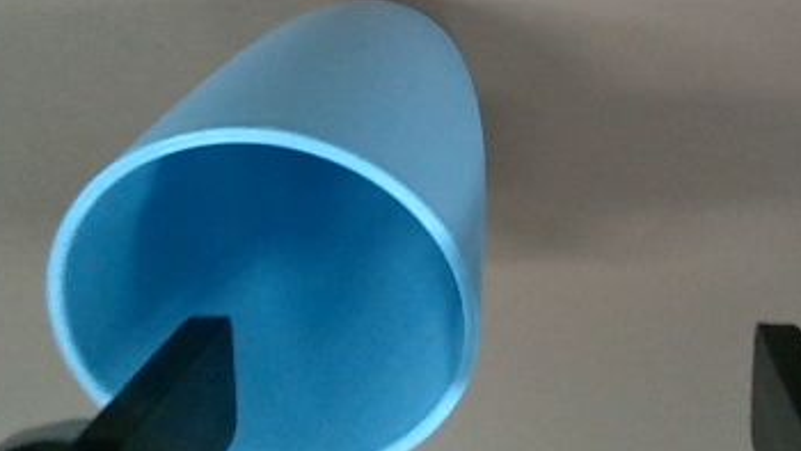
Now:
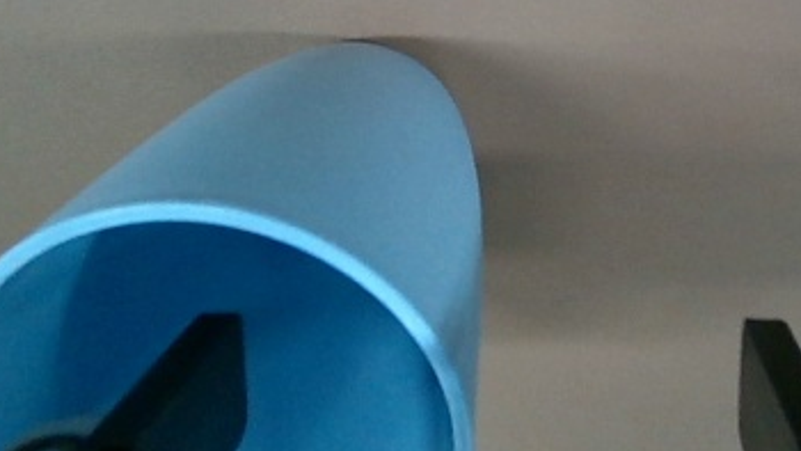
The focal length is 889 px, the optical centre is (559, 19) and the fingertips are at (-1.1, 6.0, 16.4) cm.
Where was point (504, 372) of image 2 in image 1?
[506, 286]
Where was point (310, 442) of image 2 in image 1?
[343, 335]
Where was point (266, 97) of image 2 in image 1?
[300, 46]
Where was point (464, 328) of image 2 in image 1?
[473, 234]
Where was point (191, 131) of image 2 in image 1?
[237, 73]
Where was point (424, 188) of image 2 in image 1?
[439, 121]
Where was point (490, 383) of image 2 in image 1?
[492, 292]
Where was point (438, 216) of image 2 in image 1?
[450, 143]
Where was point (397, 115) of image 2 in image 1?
[411, 62]
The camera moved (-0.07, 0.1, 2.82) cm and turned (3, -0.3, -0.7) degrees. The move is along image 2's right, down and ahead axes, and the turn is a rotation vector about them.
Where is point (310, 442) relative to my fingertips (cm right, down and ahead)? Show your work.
Match in image 1: (343, 335)
Lens distortion: small
With the camera's turn undone = (343, 335) rotated by (-3, 0.3, 0.7) degrees = (339, 385)
Shift in y = 385 - 442 = -57 px
Pixels from centre = 385 - 19 = 366 px
Depth = (focal length * move down - pixels from centre * move ahead) / shift = (889 * 0.1 - 366 * 2.82) / (-57) = (88.9 - 1032.12) / (-57) = -943.22 / (-57) = 16.5 cm
Right of the camera = (x - centre x) * depth / focal length = (310 - 559) * 16.5 / 889 = -4.6 cm
Down from the camera = (y - centre y) * depth / focal length = (442 - 19) * 16.5 / 889 = 7.9 cm
From the fingertips = (right, down, depth) - fingertips = (-4.6, 7.9, 16.5) - (-1.1, 6.0, 16.4) = (-3.5, 1.9, 0.1) cm
Would closing now pinch that exact spot? no
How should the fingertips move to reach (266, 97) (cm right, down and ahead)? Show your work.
Match in image 1: (300, 46)
Lens distortion: small
With the camera's turn undone = (300, 46) rotated by (-3, 0.3, 0.7) degrees = (304, 89)
Shift in x = 304 - 266 = 38 px
Pixels from centre = 304 - 559 = -255 px
Depth = (focal length * move right - pixels from centre * move ahead) / shift = (889 * (-0.07) - (-255) * 2.82) / 38 = (-62.23 - (-719.1)) / 38 = 656.87 / 38 = 17.3 cm
Right of the camera = (x - centre x) * depth / focal length = (266 - 559) * 17.3 / 889 = -5.7 cm
Down from the camera = (y - centre y) * depth / focal length = (97 - 19) * 17.3 / 889 = 1.5 cm
From the fingertips = (right, down, depth) - fingertips = (-5.7, 1.5, 17.3) - (-1.1, 6.0, 16.4) = (-4.6, -4.5, 0.9) cm
Would closing now pinch that exact spot? no
